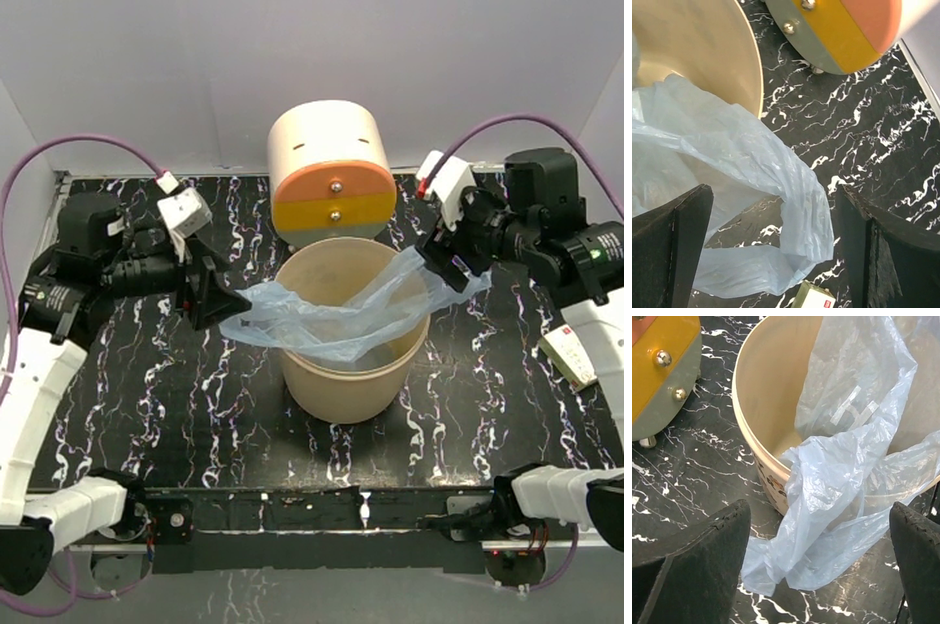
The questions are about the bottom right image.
Input: By how much should the gripper move forward to bring its tips level with the bag located at (858, 470)? I need it in centimetres.
Output: 4.0 centimetres.
Input: Could you tell me how far to the left or right the bag located at (858, 470) is from the fingers? I need it in centimetres.
Output: Right 2.6 centimetres.
